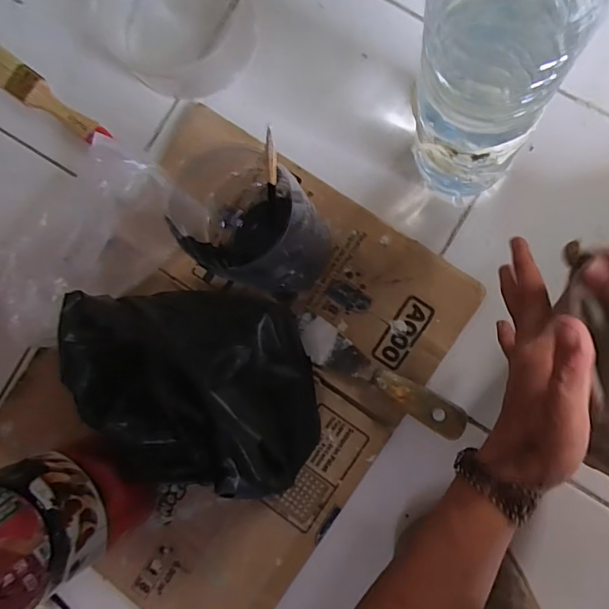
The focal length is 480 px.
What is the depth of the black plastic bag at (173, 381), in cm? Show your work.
Edges: (61, 379), (313, 379)
Real size ~ 20.6 cm
Size in pixels = 313 - 61 = 252 px
Distance from the camera = focal length * real size / size in pixels = 480 * 20.6 / 252 = 39.2 cm
